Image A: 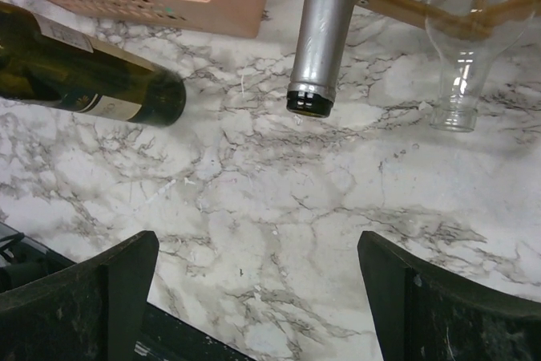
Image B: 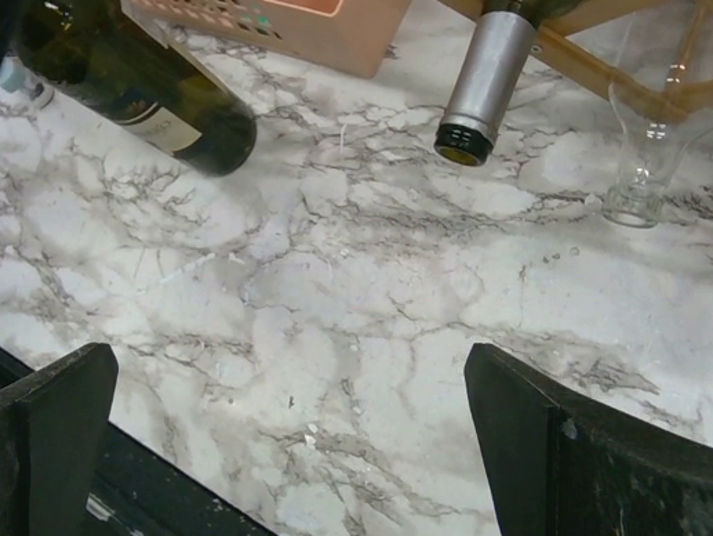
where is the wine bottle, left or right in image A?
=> left
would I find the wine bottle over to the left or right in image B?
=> left
